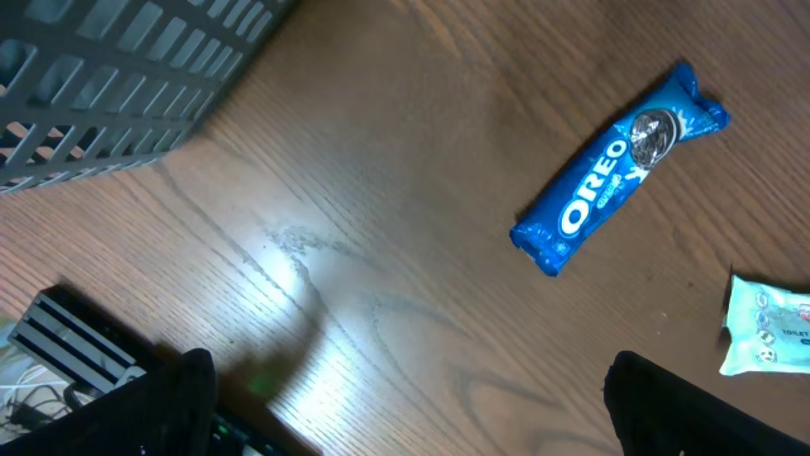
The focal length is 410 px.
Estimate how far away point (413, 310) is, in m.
0.381
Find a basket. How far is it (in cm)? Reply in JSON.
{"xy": [115, 76], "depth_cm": 20.0}
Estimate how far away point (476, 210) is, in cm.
36.5
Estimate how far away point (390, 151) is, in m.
0.358
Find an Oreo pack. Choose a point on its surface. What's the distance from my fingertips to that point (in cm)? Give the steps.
Where the fingertips would meet: pixel (403, 374), depth: about 9.5 cm
Oreo pack: pixel (620, 167), depth: about 33.2 cm
Ahead = object depth - fingertip depth = 33.2 - 9.5 = 23.7 cm
Right of the fingertips: about 17.4 cm
Down from the fingertips: about -8.3 cm
Total distance = sqrt(ahead^2 + right^2 + down^2) = sqrt(23.7^2 + 17.4^2 + (-8.3)^2) = 30.6 cm
